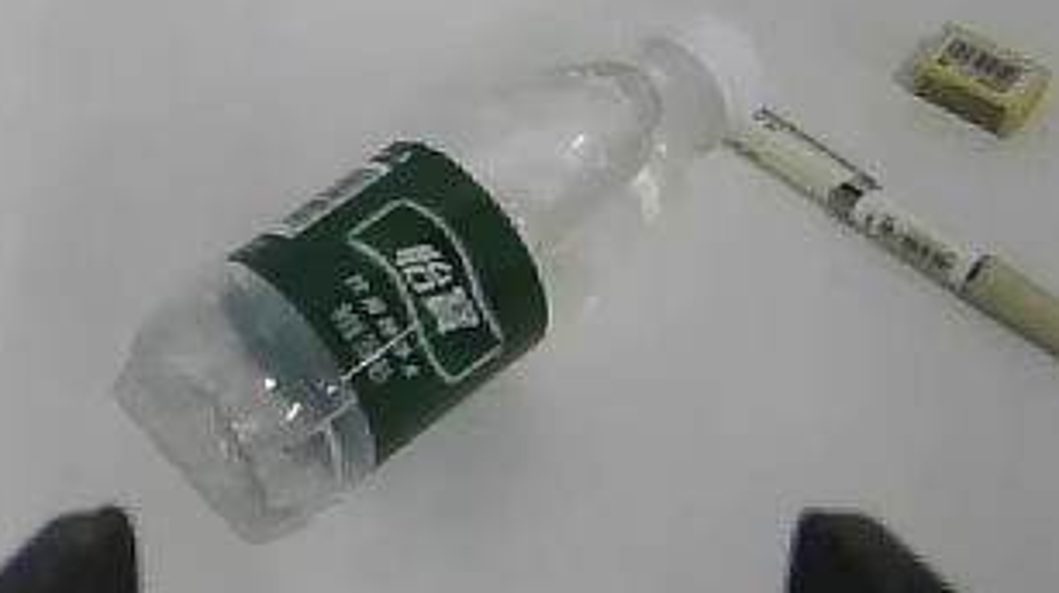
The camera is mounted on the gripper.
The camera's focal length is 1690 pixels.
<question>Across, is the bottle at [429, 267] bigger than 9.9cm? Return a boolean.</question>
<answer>false</answer>
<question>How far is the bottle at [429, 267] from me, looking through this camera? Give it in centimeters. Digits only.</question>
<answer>37.1</answer>
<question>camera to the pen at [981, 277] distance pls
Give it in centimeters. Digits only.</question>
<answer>42.9</answer>
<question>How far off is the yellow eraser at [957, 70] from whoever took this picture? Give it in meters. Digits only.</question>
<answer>0.469</answer>
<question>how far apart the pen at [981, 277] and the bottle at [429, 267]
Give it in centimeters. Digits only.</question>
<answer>15.1</answer>
